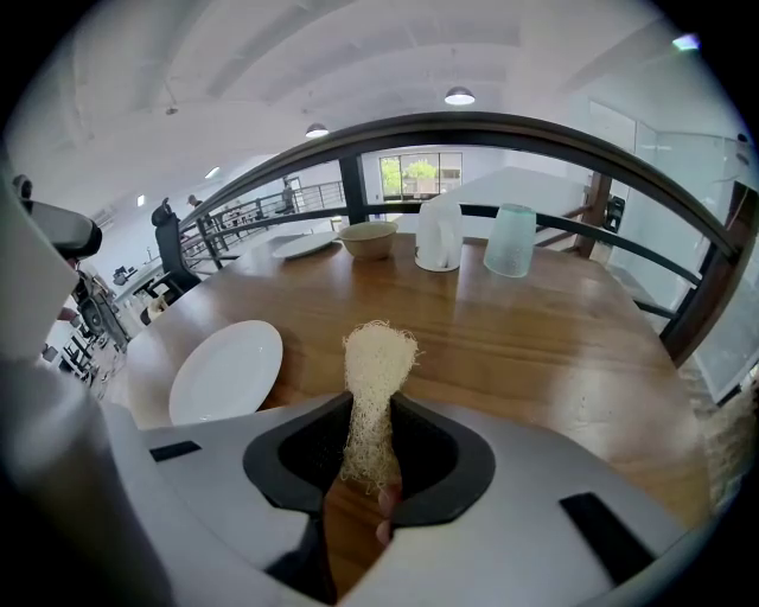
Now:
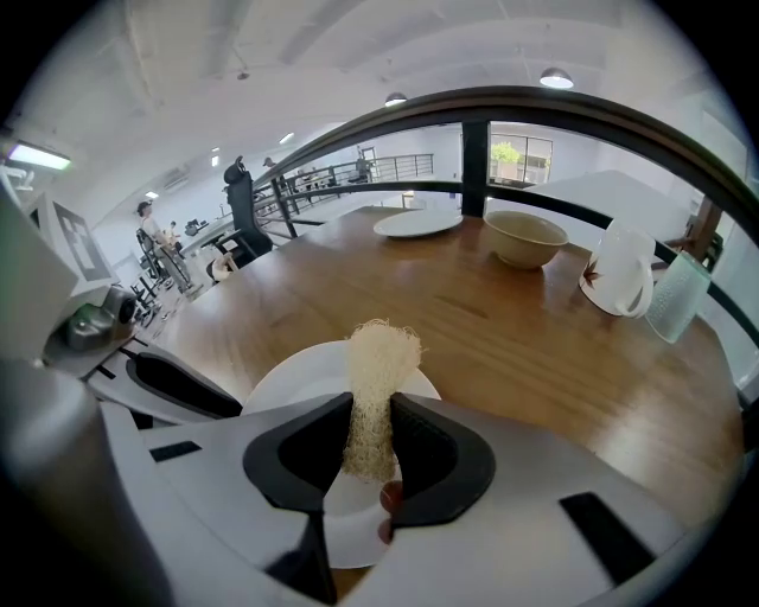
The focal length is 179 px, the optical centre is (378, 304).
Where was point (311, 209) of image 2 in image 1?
[240, 244]
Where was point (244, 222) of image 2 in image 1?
[173, 264]
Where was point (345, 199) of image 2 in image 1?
[273, 231]
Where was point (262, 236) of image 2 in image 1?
[191, 276]
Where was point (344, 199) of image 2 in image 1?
[272, 231]
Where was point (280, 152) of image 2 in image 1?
[206, 188]
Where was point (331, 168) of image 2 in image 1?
[258, 201]
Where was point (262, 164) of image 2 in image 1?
[187, 202]
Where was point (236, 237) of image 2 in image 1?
[166, 280]
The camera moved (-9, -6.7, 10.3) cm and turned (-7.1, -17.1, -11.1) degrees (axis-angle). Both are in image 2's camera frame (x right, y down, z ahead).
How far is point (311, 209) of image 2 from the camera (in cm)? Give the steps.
Match in image 1: (240, 244)
Lens distortion: too large to triangulate
Depth ≈ 371.0 cm
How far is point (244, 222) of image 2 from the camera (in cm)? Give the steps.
Match in image 1: (173, 264)
Lens distortion: too large to triangulate
Depth ≈ 110.8 cm
